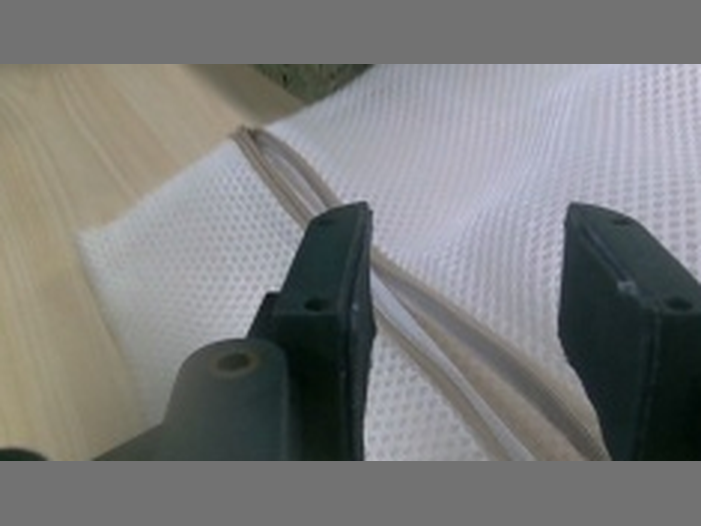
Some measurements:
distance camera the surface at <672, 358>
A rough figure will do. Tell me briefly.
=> The surface at <672, 358> sits about 7 cm away.
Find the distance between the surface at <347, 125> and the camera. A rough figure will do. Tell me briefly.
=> Looks like 27 cm.
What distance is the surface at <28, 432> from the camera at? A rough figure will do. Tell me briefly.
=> Somewhere near 22 cm.
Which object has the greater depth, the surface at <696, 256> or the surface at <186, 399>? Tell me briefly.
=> The surface at <696, 256> is further.
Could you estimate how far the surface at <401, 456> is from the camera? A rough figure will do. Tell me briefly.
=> The depth is 17 cm.
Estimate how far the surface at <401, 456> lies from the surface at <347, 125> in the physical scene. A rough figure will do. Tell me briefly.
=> The distance is about 14 cm.
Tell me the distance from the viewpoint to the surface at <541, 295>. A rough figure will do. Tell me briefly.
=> Approximately 19 cm.
